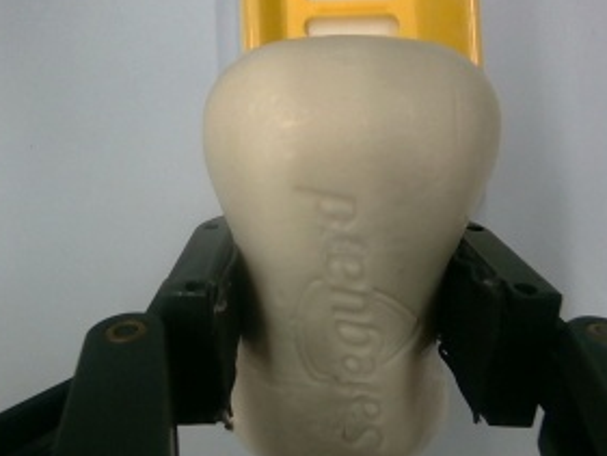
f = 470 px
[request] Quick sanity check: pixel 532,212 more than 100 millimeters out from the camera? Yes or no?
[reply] yes
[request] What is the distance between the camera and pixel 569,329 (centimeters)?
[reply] Its depth is about 7.1 centimeters.
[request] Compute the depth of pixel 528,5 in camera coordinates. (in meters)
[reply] Depth: 0.224 meters.
